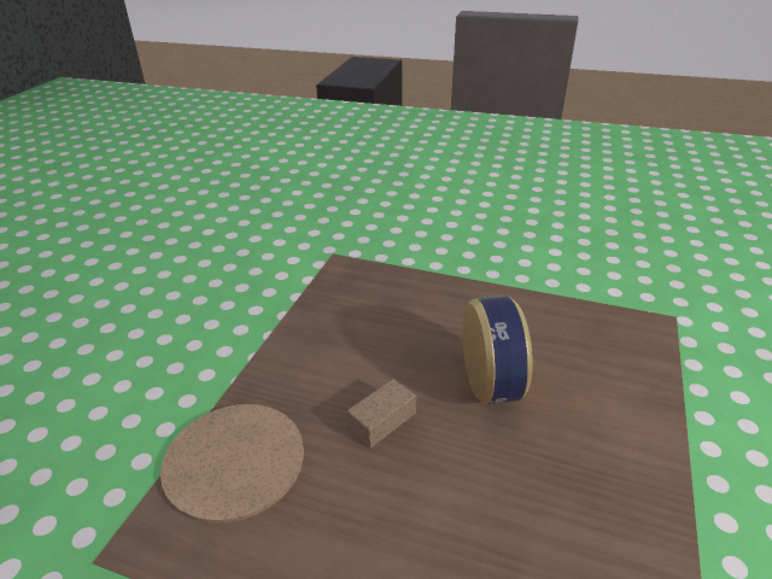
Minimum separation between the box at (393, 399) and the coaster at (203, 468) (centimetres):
4
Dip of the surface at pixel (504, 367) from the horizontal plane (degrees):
66
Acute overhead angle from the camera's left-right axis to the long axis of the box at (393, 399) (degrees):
44
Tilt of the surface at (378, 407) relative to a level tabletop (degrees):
0
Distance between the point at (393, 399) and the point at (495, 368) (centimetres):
8
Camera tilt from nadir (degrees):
54
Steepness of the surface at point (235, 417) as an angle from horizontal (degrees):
0
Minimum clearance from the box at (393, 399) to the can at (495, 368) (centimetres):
5
